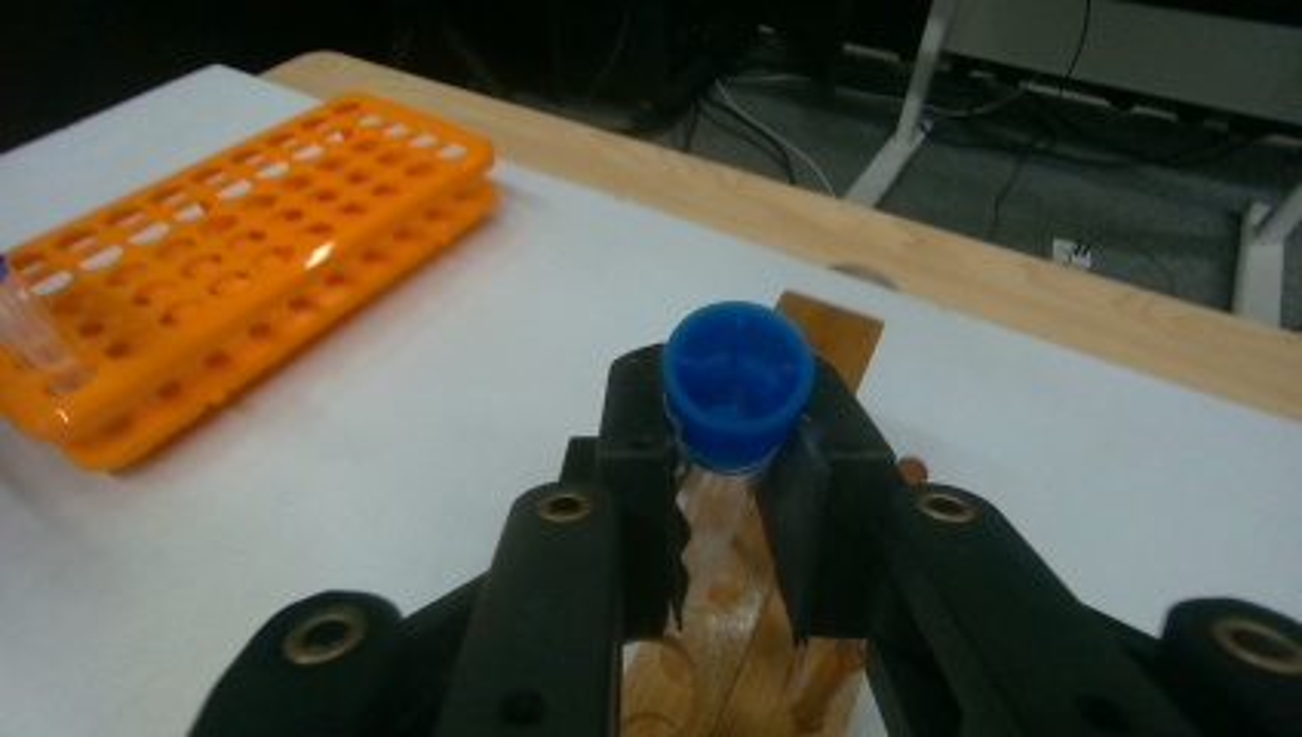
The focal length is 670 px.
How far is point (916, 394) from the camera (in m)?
0.308
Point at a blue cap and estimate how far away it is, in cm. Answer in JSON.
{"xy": [738, 360], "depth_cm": 8.6}
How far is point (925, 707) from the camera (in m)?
0.063
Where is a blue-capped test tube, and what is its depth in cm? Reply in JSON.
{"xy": [38, 339], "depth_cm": 23.6}
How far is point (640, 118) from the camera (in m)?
1.654
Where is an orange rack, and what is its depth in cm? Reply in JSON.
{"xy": [188, 284], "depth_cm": 29.1}
